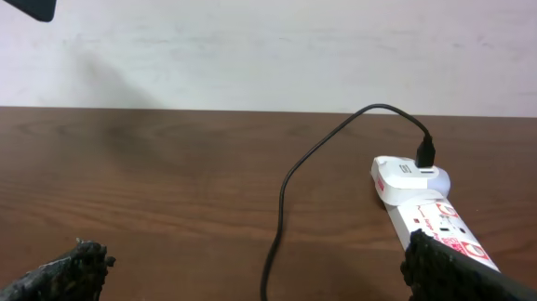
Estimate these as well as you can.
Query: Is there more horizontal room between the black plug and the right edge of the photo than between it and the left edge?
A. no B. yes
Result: A. no
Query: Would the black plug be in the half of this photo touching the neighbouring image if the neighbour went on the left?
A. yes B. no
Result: B. no
